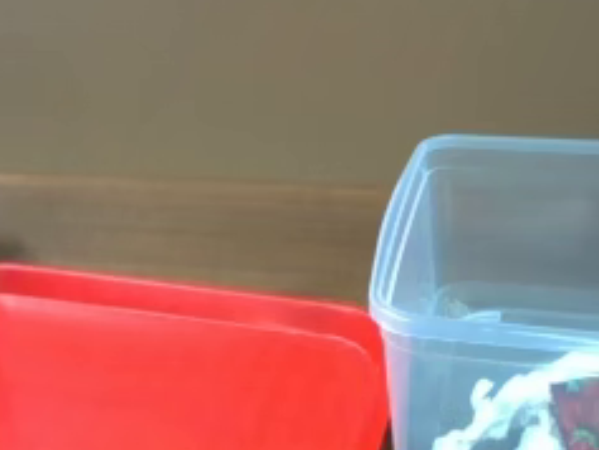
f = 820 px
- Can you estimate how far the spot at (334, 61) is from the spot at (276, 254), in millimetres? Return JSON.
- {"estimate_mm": 152}
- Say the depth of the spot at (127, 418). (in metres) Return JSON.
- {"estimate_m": 0.402}
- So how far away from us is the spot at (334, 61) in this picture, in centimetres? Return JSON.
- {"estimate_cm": 59.5}
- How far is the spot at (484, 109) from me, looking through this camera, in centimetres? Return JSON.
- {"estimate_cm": 58.9}
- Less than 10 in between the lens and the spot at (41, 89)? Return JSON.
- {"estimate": false}
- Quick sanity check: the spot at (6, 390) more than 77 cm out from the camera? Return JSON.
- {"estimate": false}
